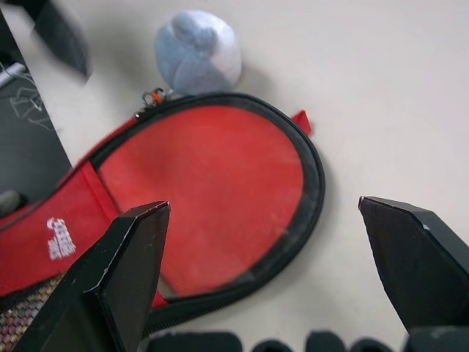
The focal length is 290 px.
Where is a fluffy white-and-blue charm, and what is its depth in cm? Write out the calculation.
Pixel: (198, 49)
Edges: (156, 56), (239, 47)
Size in pixels = √((239 - 156)² + (56 - 47)²) = 83 px
Real size ≈ 7.4 cm
Depth = focal length · real size / size in pixels = 290 · 7.4 / 83 = 25.9 cm
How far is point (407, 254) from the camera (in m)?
0.075
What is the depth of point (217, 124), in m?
0.253
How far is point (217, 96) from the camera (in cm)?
26.8
